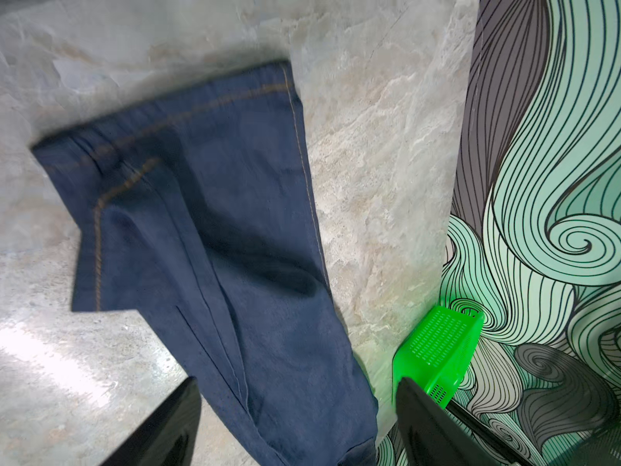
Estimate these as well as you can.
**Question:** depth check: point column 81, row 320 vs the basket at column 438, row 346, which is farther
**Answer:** basket at column 438, row 346

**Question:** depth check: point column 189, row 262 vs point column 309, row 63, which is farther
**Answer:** point column 309, row 63

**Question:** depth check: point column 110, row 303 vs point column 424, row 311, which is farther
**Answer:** point column 424, row 311

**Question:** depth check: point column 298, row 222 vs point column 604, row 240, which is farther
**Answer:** point column 604, row 240

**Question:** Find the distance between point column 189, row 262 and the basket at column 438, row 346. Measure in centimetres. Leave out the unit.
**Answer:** 59.1

